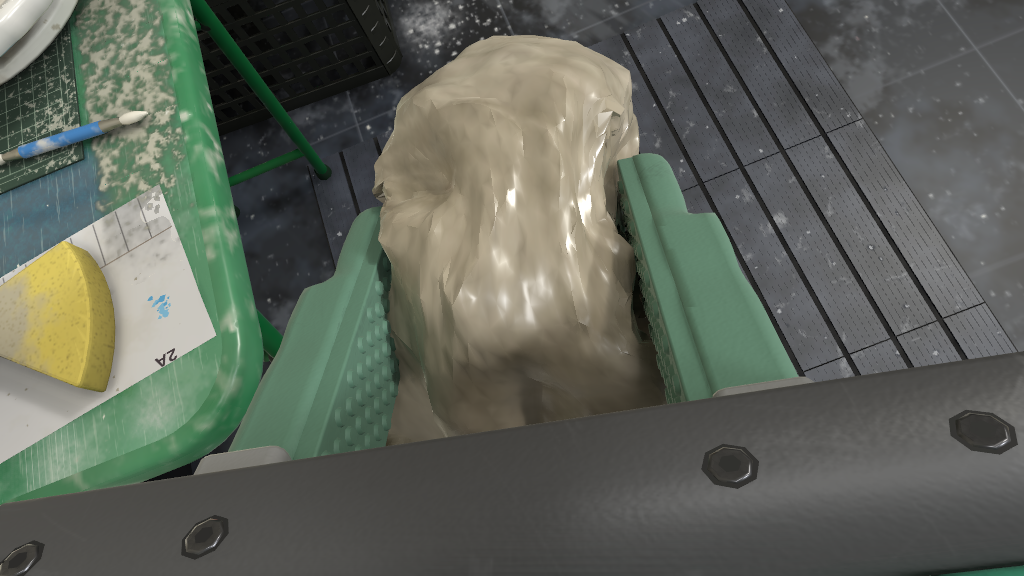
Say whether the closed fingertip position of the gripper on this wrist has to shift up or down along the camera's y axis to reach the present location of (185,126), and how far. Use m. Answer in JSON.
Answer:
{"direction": "up", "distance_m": 0.082}

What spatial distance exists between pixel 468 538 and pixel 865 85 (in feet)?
3.610

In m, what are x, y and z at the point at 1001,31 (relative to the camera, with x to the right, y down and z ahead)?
(0.709, -0.372, 0.960)

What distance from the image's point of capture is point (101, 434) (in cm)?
34.7

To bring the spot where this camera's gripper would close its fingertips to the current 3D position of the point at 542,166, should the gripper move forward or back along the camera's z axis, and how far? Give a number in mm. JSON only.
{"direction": "back", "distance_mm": 32}

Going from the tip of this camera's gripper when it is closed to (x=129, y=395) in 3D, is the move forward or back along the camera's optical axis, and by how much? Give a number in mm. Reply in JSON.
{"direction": "forward", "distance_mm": 199}

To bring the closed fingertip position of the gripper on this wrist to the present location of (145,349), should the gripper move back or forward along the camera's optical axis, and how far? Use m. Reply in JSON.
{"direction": "forward", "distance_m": 0.206}

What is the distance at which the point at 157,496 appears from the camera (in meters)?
0.071

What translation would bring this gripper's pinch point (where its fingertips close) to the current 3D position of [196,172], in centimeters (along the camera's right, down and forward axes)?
(-18.6, -5.2, 23.8)

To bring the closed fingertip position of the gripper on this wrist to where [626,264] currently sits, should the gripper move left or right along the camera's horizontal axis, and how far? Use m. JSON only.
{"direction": "right", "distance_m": 0.021}

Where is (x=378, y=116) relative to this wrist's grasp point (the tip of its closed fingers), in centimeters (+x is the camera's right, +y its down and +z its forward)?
(-22.5, -27.3, 96.4)

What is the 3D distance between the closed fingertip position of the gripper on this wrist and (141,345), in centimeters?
29.2

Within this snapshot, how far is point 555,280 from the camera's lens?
0.115 metres

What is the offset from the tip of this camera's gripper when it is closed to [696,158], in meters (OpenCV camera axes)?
(0.273, -0.176, 0.829)

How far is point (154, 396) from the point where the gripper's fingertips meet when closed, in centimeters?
28.2

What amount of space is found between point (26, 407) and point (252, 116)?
879 mm

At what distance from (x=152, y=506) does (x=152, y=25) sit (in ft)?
1.503

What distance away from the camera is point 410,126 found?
142 mm

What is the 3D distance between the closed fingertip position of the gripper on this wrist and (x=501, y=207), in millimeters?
34

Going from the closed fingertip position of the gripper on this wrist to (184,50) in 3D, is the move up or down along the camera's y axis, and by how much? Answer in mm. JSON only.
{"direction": "up", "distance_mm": 137}
